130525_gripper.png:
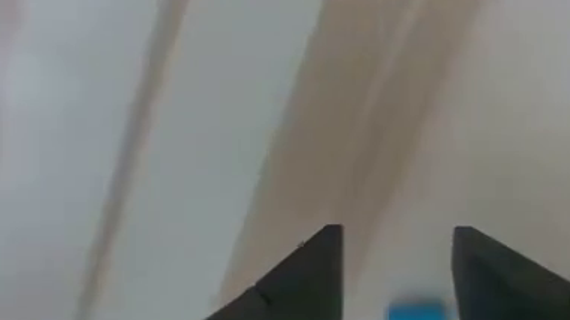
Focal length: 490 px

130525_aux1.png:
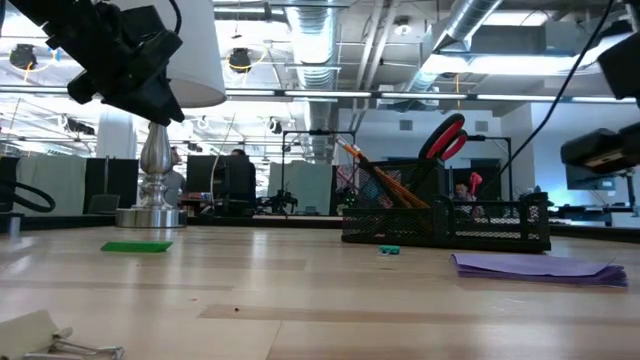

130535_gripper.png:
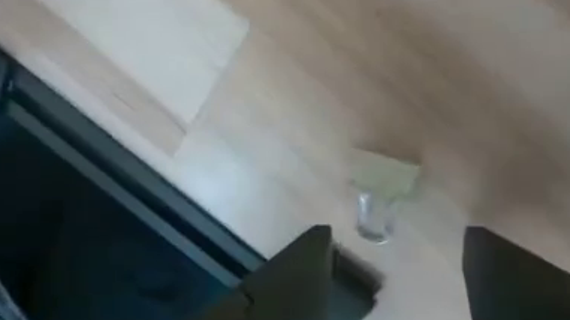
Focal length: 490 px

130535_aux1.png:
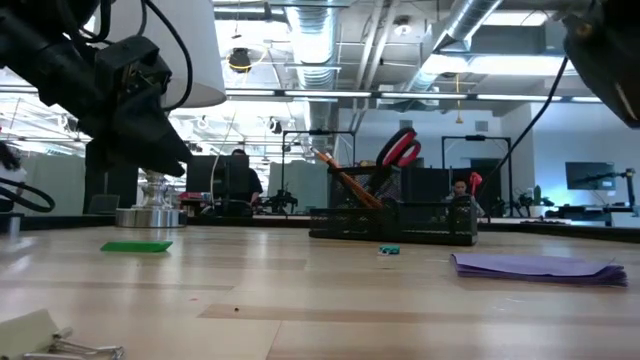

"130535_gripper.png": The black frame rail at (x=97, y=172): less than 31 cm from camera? yes
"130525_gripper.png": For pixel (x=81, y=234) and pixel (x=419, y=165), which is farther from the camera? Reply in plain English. The more distant is pixel (x=81, y=234).
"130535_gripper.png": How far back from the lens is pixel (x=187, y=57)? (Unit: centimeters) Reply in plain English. About 11.7 cm.
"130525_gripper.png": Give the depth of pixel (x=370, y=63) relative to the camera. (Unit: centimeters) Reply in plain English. It's about 12.3 cm away.
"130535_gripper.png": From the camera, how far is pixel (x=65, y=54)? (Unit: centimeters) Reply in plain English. Approximately 13.3 cm.
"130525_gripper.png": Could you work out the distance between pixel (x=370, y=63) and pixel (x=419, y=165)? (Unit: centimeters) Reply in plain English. Looks like 2.9 cm.
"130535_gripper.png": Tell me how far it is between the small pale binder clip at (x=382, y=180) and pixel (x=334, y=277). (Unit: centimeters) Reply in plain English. Around 3.2 cm, point to point.
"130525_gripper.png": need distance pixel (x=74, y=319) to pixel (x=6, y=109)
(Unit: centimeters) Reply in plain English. The distance is about 7.1 cm.
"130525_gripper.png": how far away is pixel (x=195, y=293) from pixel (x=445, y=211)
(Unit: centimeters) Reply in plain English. 8.0 cm
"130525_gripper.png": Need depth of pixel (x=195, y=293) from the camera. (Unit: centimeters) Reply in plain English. Its depth is about 15.3 cm.
